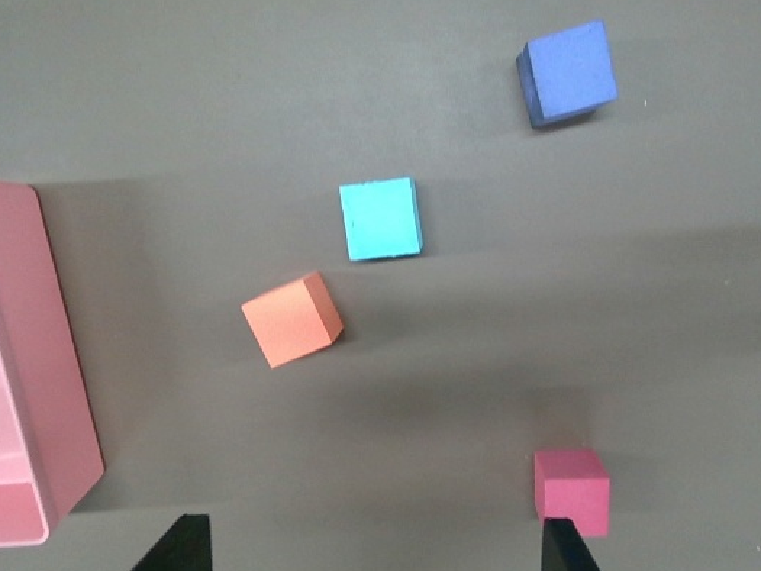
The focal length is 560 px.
camera to the block at column 566, row 68 distance pls

That's 42.1 centimetres.

How far across, left or right, is the block at column 566, row 68 from the jaws?

For the block at column 566, row 68: 12.4 centimetres to the right.

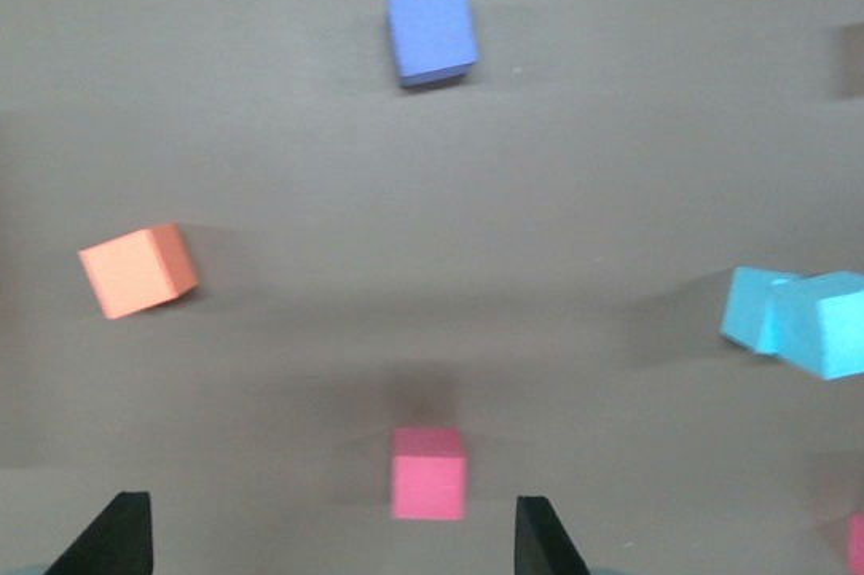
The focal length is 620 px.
camera to the block at column 431, row 21 distance pls

That's 45.4 centimetres.

How far across, left or right, is the block at column 431, row 21 from the jaws?

For the block at column 431, row 21: 5.1 centimetres to the right.

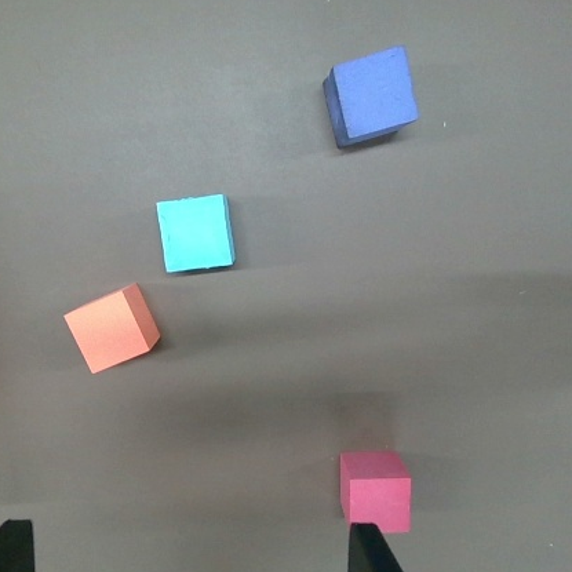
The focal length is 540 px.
camera to the block at column 115, row 330 distance pls

That's 47.9 centimetres.

How far across, left or right, is the block at column 115, row 330 from the jaws?

For the block at column 115, row 330: 9.1 centimetres to the left.

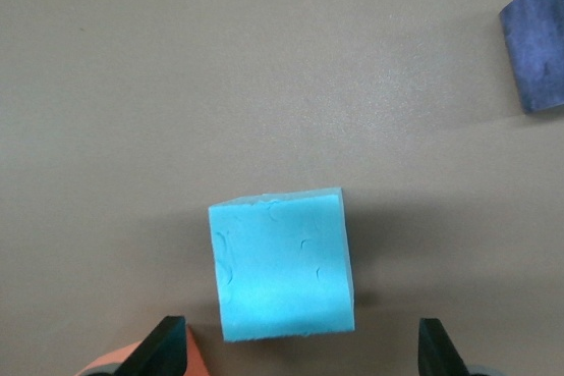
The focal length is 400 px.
camera to the block at column 279, row 244 distance pls

That's 16.6 centimetres.

How far across, left or right, is the block at column 279, row 244 from the jaws?

For the block at column 279, row 244: 1.0 centimetres to the left.

